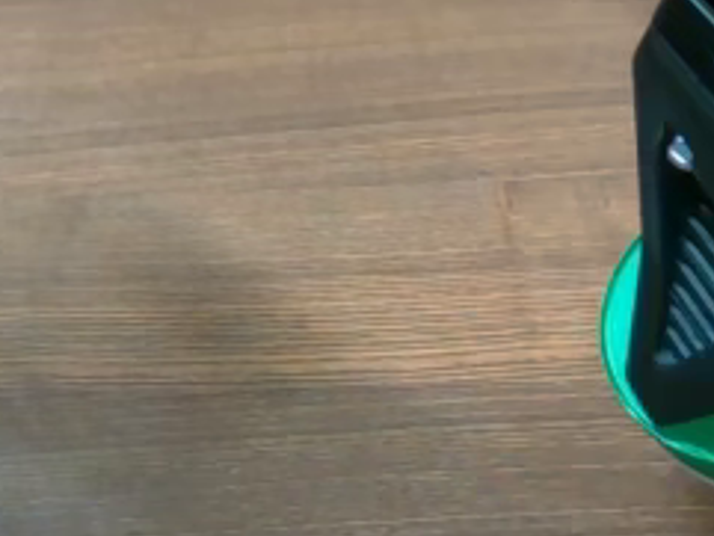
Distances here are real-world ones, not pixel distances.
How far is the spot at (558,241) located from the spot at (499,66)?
Somewhere around 12.2 centimeters.

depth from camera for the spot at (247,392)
I'd estimate 30.3 centimeters.

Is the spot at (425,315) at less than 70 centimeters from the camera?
Yep.

